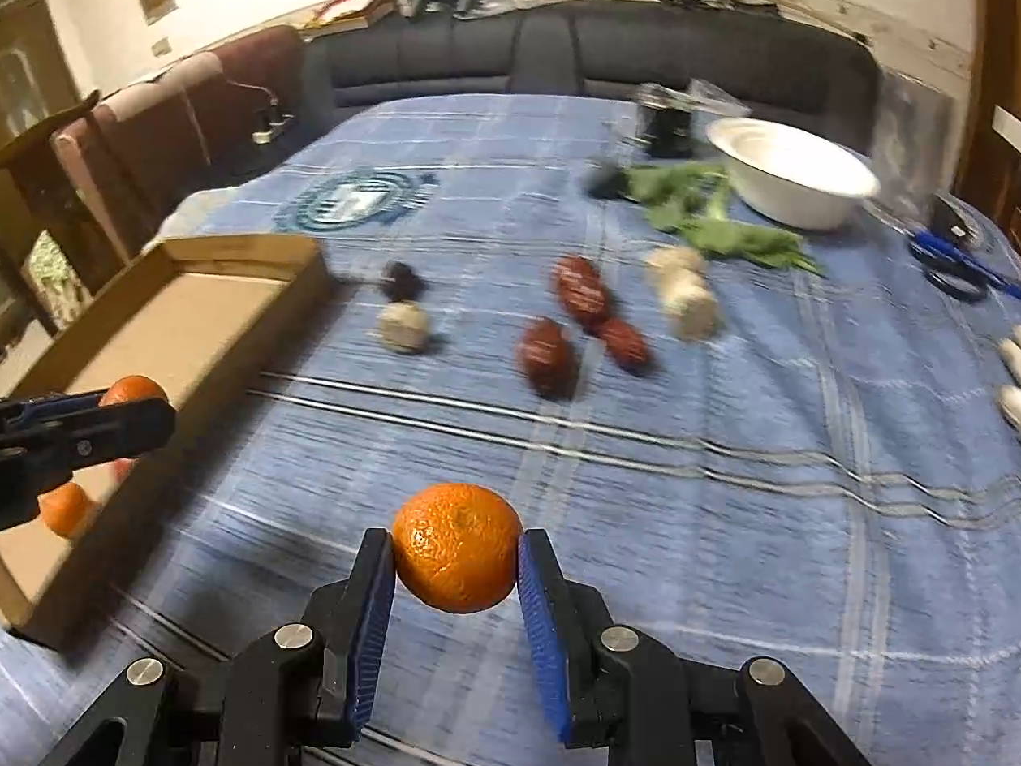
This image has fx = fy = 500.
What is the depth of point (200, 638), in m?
0.18
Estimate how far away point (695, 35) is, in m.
0.82
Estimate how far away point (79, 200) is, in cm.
81.2
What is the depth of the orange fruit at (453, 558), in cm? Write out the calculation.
Actual span ≈ 3.3 cm
Edges: (447, 611), (463, 484)
Apparent span = √((463 − 447)² + (611 − 484)²) = 128 px
Distance from the camera = focal length × actual span ÷ apparent span = 500 × 3.3 ÷ 128 = 12.9 cm
